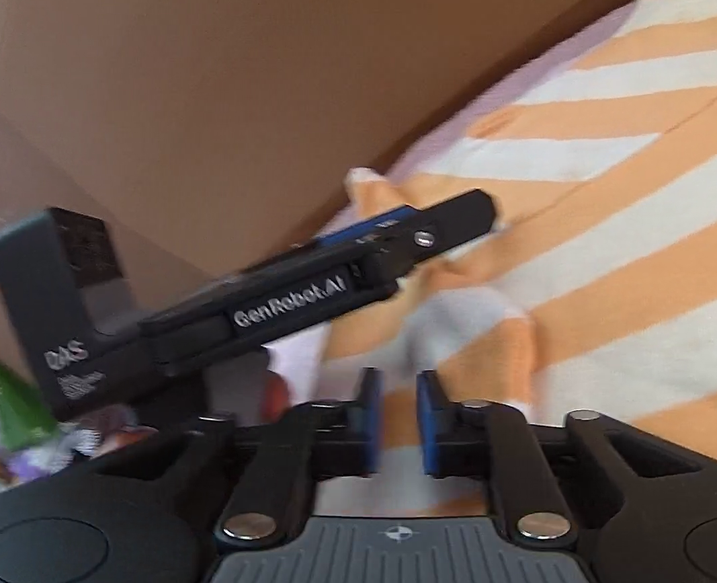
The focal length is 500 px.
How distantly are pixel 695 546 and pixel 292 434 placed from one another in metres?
0.07

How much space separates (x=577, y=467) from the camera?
78 millimetres

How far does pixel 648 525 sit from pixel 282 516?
0.158 feet

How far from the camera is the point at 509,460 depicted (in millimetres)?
75

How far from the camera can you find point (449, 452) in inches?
3.70

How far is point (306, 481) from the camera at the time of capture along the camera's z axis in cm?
7.4

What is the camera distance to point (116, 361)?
0.15 metres

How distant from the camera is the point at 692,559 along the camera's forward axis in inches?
1.73

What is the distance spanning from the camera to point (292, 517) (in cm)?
6.3

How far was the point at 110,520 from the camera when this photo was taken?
0.06 m

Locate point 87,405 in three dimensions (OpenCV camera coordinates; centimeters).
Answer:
(-8.9, 3.8, 14.4)

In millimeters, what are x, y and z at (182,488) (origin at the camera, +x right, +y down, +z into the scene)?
(-26, 29, 67)

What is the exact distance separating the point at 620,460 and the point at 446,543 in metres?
0.03

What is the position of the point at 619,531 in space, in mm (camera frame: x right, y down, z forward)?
(32, 31, 52)

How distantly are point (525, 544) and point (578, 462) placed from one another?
0.03 meters

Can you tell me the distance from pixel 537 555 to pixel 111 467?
65 mm

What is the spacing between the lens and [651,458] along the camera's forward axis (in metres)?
0.07
